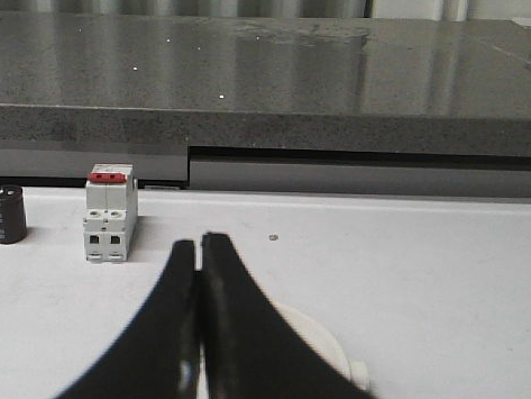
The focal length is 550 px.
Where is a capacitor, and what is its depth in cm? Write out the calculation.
Location: (3, 198)
Endpoints: (3, 185), (10, 243)
Apparent span = sqrt((10 - 3)^2 + (243 - 185)^2) = 58 px
Actual span: about 5.2 cm
Depth = focal length * actual span / apparent span = 550 * 5.2 / 58 = 49.3 cm
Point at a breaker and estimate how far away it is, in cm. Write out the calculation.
Location: (111, 189)
Endpoints: (110, 164), (110, 261)
Apparent span = 261 - 164 = 97 px
Actual span: about 8.3 cm
Depth = focal length * actual span / apparent span = 550 * 8.3 / 97 = 47.1 cm
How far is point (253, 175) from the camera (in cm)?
59.4
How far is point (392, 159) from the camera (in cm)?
58.9
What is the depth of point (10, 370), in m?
0.362
